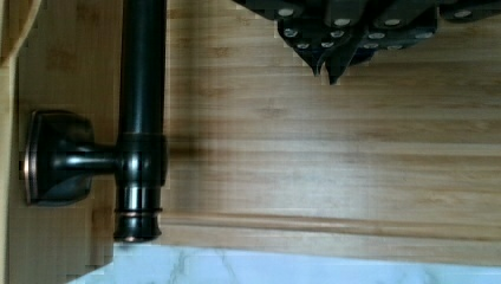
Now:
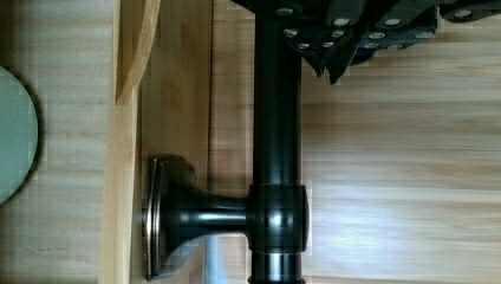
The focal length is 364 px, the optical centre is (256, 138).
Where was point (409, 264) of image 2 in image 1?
hidden
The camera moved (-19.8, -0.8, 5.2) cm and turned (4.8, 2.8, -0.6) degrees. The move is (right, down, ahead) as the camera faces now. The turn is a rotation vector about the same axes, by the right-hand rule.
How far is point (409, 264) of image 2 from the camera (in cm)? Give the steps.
Same point in image 1: hidden, so can't triangulate
Depth by eye ≈ 21.3 cm
